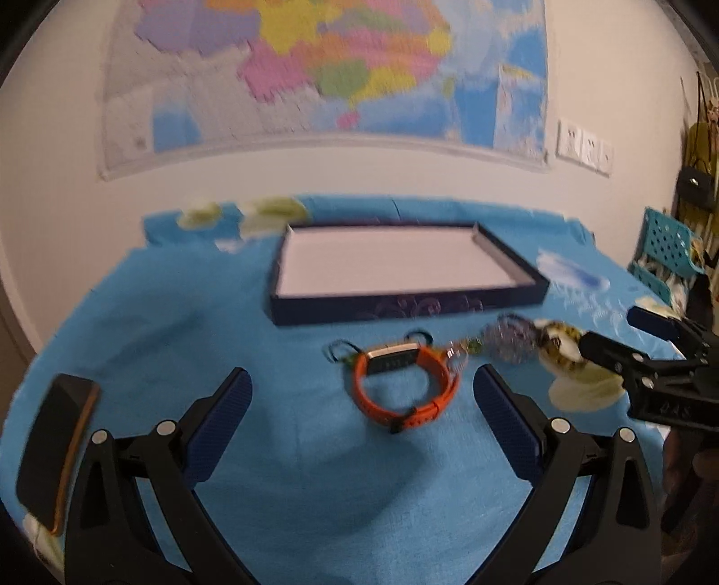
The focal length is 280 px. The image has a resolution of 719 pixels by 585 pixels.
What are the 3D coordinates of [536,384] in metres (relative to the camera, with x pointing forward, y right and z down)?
(0.192, 0.149, 0.081)

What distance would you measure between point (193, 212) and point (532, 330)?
539 mm

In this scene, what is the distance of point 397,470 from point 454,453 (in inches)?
1.57

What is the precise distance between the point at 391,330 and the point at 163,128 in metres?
0.508

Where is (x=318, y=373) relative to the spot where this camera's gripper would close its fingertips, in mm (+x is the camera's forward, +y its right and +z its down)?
(72, -33, 29)

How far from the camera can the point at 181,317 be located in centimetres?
23.6

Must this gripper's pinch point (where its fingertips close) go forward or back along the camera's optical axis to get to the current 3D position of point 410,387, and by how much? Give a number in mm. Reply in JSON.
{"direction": "forward", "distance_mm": 65}

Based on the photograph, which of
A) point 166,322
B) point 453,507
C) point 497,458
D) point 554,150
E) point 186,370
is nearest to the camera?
point 453,507

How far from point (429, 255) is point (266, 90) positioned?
1.226ft

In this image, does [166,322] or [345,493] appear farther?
[166,322]

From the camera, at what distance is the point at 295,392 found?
185 millimetres

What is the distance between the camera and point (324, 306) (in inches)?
9.31

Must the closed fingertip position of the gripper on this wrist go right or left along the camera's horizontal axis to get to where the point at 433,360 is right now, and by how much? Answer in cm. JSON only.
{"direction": "right", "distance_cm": 5.4}

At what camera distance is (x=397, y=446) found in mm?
154

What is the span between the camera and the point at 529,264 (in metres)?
0.298

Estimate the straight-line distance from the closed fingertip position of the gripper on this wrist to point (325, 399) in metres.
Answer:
0.071

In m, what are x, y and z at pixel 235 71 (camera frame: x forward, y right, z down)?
(0.313, -0.209, -0.359)

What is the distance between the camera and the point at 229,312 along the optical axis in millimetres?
253

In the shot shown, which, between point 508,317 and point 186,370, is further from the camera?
point 508,317

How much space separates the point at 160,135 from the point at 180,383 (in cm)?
44.6

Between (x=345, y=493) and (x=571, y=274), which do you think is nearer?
(x=345, y=493)

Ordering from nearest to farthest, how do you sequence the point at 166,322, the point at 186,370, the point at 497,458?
the point at 497,458
the point at 186,370
the point at 166,322

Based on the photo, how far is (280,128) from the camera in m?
0.385

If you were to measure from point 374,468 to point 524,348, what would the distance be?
181mm

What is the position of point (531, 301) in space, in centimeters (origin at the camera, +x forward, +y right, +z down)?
(28.1, 19.9, 1.4)

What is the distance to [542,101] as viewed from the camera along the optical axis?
387 mm

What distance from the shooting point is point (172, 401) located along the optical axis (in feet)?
0.523
